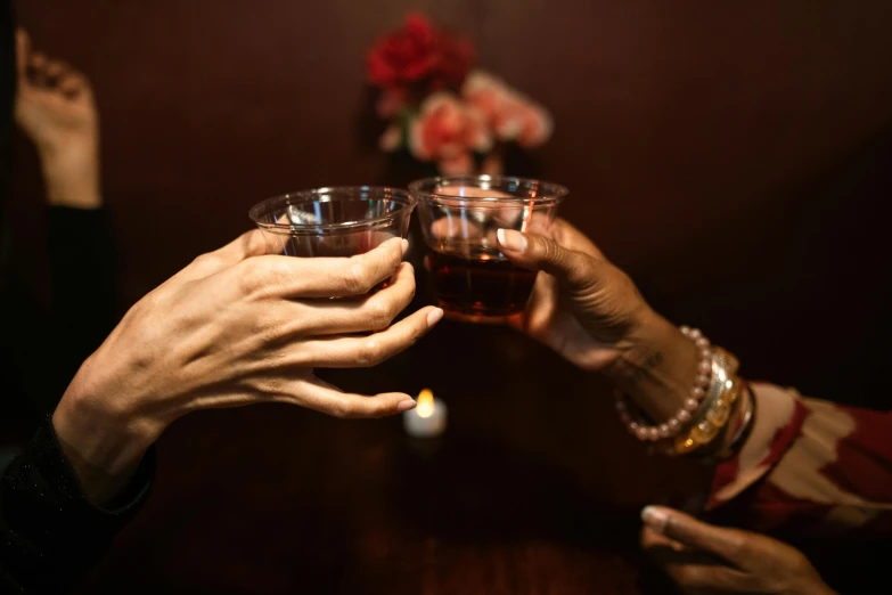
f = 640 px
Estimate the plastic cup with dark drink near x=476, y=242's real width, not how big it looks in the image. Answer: 3.2 in
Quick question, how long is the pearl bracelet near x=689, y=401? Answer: 2.8 in
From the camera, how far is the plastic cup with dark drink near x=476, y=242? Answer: 14.2 in
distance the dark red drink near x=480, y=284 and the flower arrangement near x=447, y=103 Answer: 14.0 in
